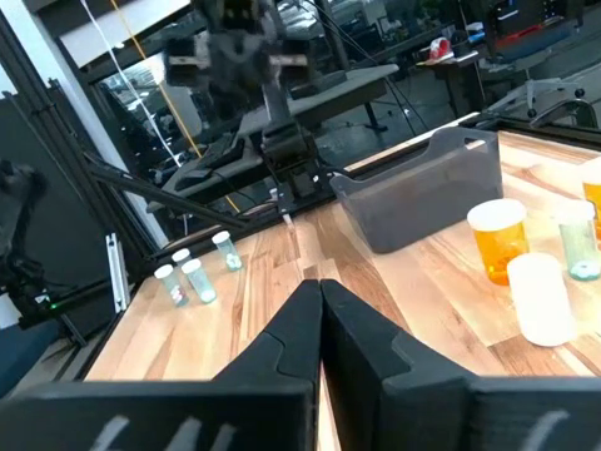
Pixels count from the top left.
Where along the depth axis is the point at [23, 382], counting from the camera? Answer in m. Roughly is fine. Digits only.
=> 1.54
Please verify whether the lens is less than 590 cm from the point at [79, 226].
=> yes
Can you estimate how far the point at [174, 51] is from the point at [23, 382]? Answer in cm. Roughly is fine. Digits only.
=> 163
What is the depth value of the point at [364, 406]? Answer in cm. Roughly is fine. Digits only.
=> 7
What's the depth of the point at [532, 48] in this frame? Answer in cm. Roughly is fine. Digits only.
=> 217
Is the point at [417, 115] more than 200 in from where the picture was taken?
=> no
